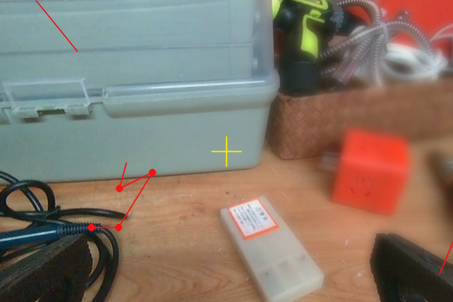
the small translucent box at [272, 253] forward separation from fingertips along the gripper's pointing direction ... 10.5 centimeters
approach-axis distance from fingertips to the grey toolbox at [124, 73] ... 19.9 centimeters
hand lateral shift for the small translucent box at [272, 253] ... right by 3.4 centimeters
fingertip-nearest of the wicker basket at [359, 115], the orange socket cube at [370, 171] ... the orange socket cube
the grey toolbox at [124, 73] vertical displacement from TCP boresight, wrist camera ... up by 1.4 centimeters
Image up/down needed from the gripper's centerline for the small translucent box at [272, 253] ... down
